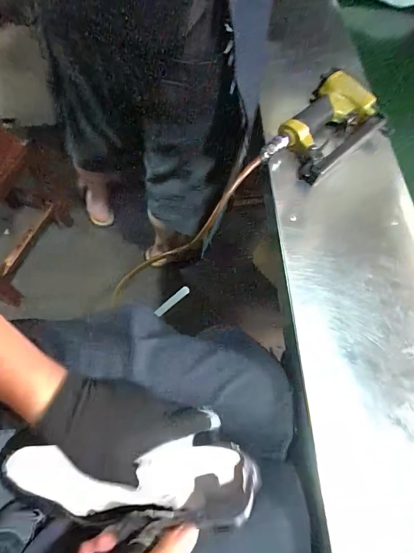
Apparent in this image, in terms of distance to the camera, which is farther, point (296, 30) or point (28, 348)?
point (296, 30)

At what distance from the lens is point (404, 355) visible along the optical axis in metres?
0.399

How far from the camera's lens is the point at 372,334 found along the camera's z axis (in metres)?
0.404

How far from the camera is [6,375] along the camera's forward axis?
0.272 metres

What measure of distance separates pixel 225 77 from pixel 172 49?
4.32 inches

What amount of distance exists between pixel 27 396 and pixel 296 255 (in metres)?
0.345

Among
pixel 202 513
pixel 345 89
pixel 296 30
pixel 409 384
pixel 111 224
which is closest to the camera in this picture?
pixel 202 513

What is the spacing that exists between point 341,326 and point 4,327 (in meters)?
0.365

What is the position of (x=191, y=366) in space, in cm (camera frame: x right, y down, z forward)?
(-1.8, 10.6, 38.7)

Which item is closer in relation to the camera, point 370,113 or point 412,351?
point 412,351

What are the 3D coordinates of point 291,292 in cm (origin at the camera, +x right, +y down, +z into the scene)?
(10.7, 2.0, 41.8)

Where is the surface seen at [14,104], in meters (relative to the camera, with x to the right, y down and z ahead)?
(-0.704, -0.628, 1.197)

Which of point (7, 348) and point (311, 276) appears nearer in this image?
point (7, 348)

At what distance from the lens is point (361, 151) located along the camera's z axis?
0.539 meters

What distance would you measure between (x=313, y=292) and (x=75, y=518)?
35.3cm

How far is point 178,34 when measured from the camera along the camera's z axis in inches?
16.36

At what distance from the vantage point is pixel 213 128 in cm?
64.4

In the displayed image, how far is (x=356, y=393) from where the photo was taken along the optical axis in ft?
1.233

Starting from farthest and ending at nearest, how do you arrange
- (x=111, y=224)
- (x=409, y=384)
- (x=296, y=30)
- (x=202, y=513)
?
(x=111, y=224)
(x=296, y=30)
(x=409, y=384)
(x=202, y=513)

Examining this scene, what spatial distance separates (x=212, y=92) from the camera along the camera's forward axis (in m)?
0.582

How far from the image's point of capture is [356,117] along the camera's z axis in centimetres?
54.0

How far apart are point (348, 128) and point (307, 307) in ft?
1.084

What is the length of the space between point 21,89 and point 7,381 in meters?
1.272
